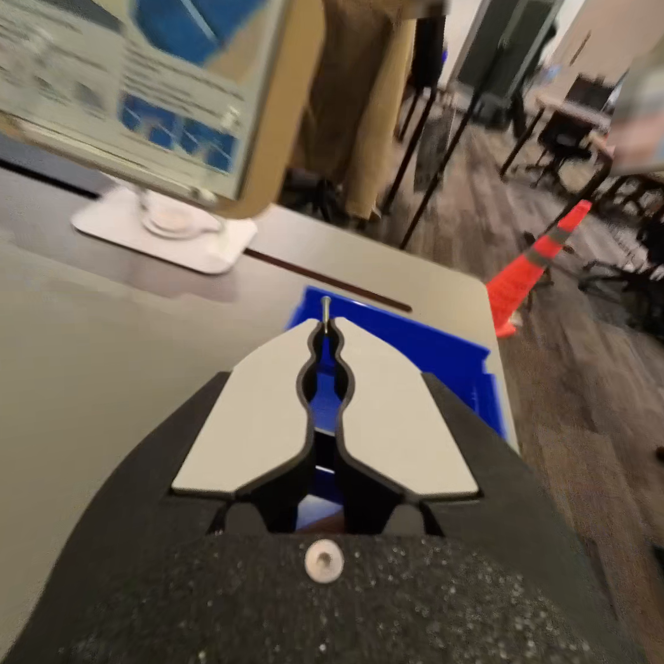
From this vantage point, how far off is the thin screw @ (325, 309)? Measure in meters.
0.153 m
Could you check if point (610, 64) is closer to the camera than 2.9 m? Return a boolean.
false
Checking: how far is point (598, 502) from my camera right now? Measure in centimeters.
121.7 cm
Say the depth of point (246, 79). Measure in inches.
12.8 in
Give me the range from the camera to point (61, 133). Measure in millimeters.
343 mm
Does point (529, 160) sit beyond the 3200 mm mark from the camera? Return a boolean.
true
